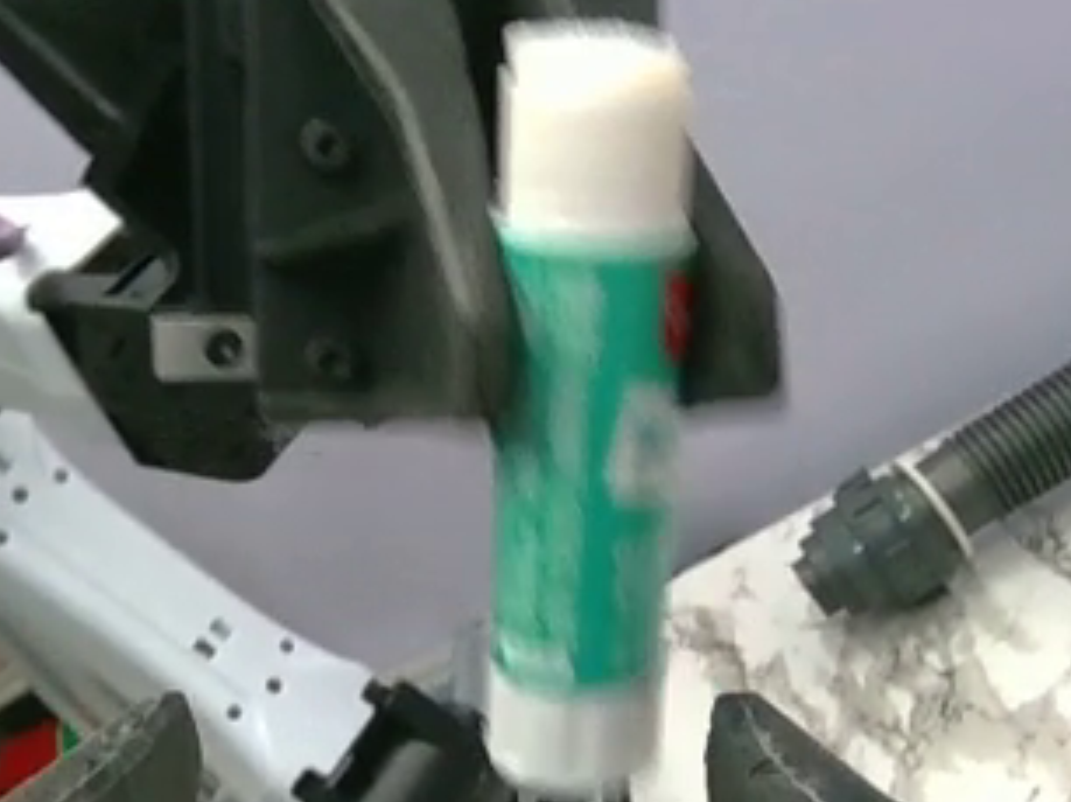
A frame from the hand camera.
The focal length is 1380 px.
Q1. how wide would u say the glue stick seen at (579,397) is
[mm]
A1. 16 millimetres.

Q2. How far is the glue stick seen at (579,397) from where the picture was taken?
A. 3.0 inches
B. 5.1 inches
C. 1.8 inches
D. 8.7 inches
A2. B. 5.1 inches

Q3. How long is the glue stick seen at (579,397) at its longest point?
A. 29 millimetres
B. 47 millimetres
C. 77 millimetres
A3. C. 77 millimetres

